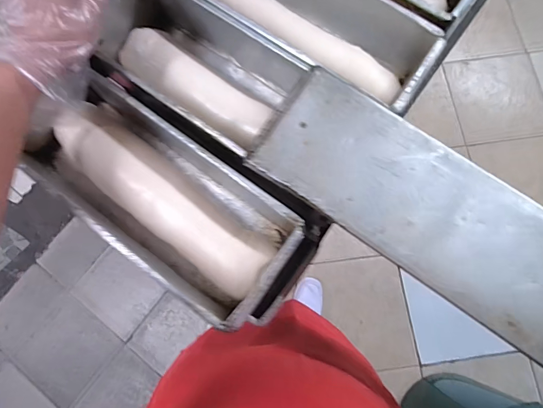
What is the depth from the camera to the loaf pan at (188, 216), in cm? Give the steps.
Opposite edges: (61, 118), (286, 294)
True span across the view ≈ 32.9 cm
Span in the image = √((286 − 61)² + (294 − 118)²) = 286 px
Focal length ≈ 360 px
Distance = focal length × true span / span in the image = 360 × 32.9 / 286 = 41.4 cm
